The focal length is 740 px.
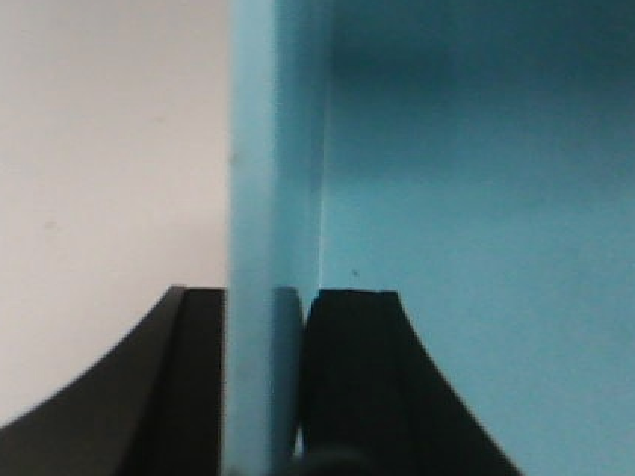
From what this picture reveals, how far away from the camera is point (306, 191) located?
16.2cm

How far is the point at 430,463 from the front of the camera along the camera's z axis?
77 mm

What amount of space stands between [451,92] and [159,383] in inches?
4.81

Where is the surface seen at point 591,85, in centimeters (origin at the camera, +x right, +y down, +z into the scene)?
(6.6, -3.7, 18.2)

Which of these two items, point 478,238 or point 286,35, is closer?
point 286,35

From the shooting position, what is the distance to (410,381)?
0.093 meters

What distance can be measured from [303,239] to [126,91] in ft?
0.347

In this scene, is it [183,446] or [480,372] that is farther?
[480,372]

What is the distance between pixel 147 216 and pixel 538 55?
124 millimetres

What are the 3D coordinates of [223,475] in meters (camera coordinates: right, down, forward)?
(-0.009, 0.023, 0.076)

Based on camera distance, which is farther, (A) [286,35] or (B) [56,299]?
(B) [56,299]

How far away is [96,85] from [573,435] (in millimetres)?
167

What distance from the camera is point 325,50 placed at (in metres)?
0.196

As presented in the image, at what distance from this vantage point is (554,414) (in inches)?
7.74

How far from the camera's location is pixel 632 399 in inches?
7.58

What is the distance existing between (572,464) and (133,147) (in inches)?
5.98

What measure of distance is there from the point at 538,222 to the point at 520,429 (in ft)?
0.177

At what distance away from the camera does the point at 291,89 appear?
4.75 inches

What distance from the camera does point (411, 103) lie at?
0.188 meters

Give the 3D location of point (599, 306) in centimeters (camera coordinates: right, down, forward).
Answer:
(6.8, 1.6, 19.0)

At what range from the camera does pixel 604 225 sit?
0.186 m
